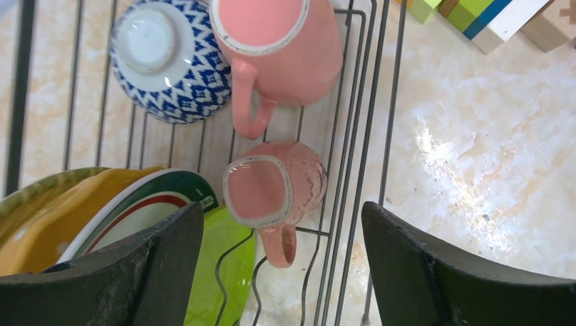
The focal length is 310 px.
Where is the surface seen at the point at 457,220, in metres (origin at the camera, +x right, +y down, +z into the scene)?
(0.151, 0.051, 0.271)

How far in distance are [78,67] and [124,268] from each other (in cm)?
34.8

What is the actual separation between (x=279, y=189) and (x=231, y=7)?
107 millimetres

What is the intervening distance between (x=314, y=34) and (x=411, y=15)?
15.0 cm

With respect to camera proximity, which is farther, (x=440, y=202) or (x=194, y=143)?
(x=194, y=143)

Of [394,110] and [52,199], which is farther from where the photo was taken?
[394,110]

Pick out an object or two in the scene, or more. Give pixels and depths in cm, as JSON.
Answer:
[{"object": "rack", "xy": [388, 129], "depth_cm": 28.0}, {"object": "patterned bowl", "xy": [170, 60], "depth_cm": 23.4}]

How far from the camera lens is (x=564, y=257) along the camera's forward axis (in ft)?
0.839

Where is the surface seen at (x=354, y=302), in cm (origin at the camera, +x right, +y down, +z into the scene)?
(6.3, 13.2, 28.9)

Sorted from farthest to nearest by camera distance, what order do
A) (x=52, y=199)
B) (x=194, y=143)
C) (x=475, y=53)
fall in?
(x=194, y=143)
(x=475, y=53)
(x=52, y=199)

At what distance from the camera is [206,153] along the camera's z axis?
0.312 m

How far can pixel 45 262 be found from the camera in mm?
148

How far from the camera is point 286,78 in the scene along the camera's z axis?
0.197 meters

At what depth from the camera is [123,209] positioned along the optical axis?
0.176m

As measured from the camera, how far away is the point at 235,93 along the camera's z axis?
0.198m

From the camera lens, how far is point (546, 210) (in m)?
0.257

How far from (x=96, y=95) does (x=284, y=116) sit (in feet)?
0.686

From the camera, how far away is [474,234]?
268mm
